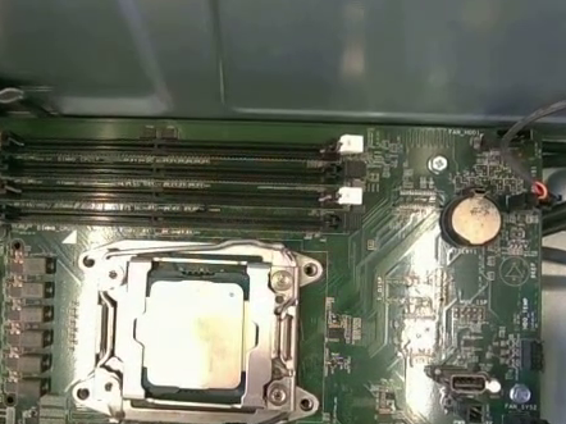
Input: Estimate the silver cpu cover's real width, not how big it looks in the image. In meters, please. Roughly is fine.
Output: About 0.09 m across.
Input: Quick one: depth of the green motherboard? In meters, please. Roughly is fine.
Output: Depth: 0.21 m.
